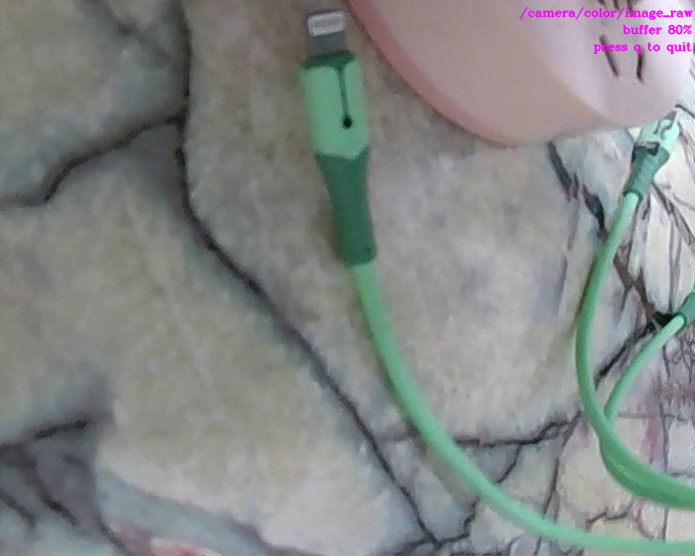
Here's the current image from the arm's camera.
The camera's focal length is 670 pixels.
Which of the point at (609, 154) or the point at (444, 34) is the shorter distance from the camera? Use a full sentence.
Measured from the camera, the closer of the point at (609, 154) and the point at (444, 34) is the point at (444, 34).
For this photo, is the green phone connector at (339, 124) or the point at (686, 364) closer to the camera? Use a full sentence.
Looking at the green phone connector at (339, 124) and the point at (686, 364), what sits nearer the lens is the green phone connector at (339, 124).
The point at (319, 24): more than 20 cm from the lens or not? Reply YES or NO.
NO
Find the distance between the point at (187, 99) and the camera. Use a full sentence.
From the look of it, the point at (187, 99) is 8.8 cm from the camera.
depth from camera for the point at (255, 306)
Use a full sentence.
Measured from the camera, the point at (255, 306) is 9.5 cm away.
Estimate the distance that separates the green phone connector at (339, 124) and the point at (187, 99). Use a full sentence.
The segment joining the green phone connector at (339, 124) and the point at (187, 99) has a length of 2.3 cm.
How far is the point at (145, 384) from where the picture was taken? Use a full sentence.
The distance between the lens and the point at (145, 384) is 8.4 cm.
